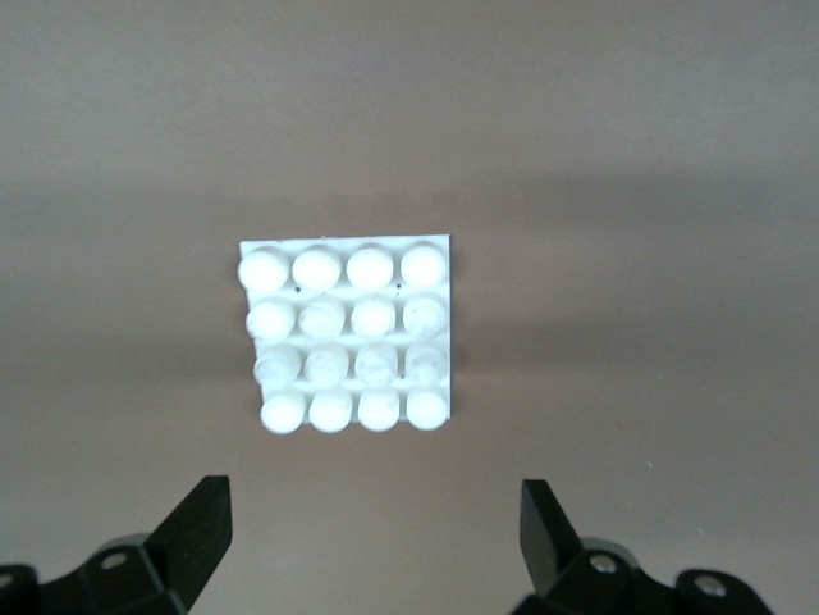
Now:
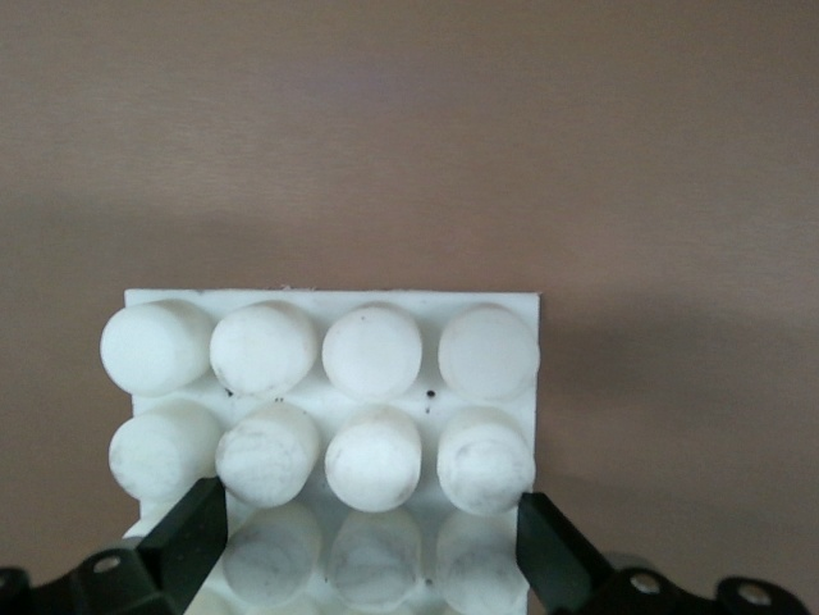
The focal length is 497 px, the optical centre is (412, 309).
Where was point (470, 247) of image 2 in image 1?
[70, 155]
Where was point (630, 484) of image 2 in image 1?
[196, 260]
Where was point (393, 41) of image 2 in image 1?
out of view
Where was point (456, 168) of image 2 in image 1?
[45, 114]
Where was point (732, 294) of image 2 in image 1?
[207, 151]
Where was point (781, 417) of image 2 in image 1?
[254, 210]
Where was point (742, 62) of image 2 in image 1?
[164, 25]
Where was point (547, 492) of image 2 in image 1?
on the gripper
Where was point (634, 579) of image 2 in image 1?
on the gripper
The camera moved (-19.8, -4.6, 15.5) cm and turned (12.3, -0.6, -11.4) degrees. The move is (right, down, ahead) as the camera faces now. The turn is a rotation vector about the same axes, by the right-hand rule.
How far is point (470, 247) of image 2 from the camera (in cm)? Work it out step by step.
Same point in image 1: (70, 155)
Lens distortion: small
With the camera's turn undone = (70, 155) rotated by (-12.3, 0.6, 11.4) degrees = (120, 207)
Disparity in x = 120 − 470 = -350 px
Pixels from centre = 120 − 412 = -292 px
Depth = (focal length × move right − pixels from centre × move ahead) / disparity = (497 × (-19.8) − (-292) × 15.5) / (-350) = (-9840.6 − (-4526)) / (-350) = -5314.6 / (-350) = 15.2 cm
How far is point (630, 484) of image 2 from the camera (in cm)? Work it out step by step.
Same point in image 1: (196, 260)
Lens distortion: small
With the camera's turn undone = (196, 260) rotated by (-12.3, 0.6, 11.4) degrees = (207, 325)
Disparity in x = 207 − 630 = -423 px
Pixels from centre = 207 − 412 = -205 px
Depth = (focal length × move right − pixels from centre × move ahead) / disparity = (497 × (-19.8) − (-205) × 15.5) / (-423) = (-9840.6 − (-3177.5)) / (-423) = -6663.1 / (-423) = 15.8 cm
